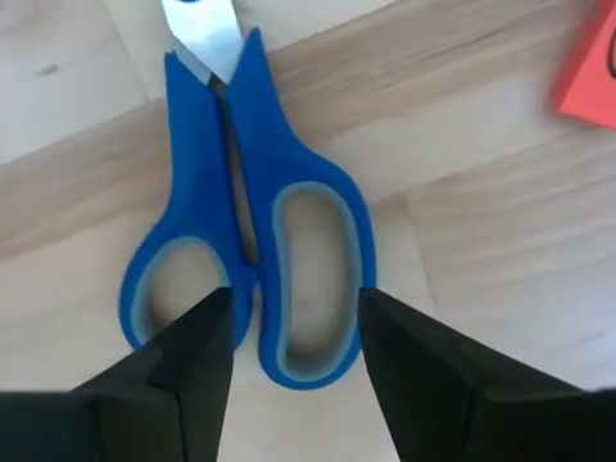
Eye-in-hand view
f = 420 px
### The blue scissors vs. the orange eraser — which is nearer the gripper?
The blue scissors.

